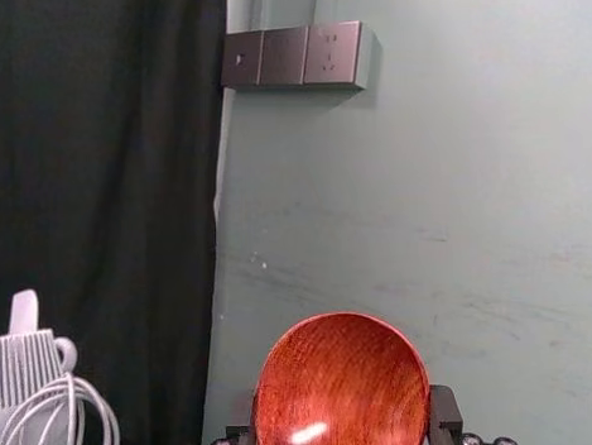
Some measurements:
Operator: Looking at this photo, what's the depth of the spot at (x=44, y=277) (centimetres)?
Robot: It's 76.8 cm away.
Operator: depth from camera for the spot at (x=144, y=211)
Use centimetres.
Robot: Close to 83.5 cm.
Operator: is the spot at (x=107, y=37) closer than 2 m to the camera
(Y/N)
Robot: Y
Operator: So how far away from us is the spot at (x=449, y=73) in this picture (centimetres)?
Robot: Maybe 64.6 cm.
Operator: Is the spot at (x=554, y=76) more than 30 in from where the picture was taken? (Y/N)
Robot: N
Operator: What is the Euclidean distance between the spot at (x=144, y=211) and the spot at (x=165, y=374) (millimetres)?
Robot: Around 286 mm.
